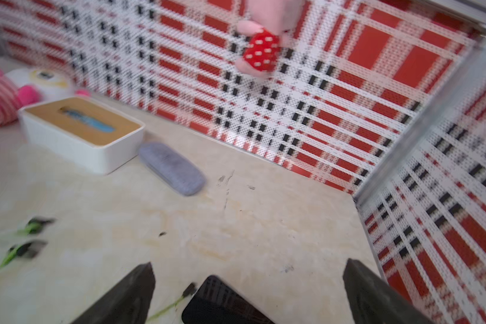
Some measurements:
**Question:** L/R offset to the phone at <222, 319> from the tips? Use centimetres.
**Answer:** 3.4cm to the left.

**Question:** What is the depth gap between the gripper fingertips and the phone at <222, 319>, along the approach direction only? Use centimetres.
**Answer:** 8.7cm.

**Question:** Need the vertical delta between the gripper's pointing axis and the phone at <222, 319> in tool coordinates. Use centimetres.
**Answer:** 19.7cm down.

